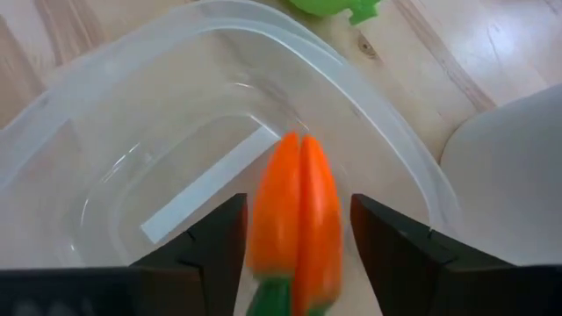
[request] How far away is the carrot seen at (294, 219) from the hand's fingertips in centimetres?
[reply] 0.7 centimetres.
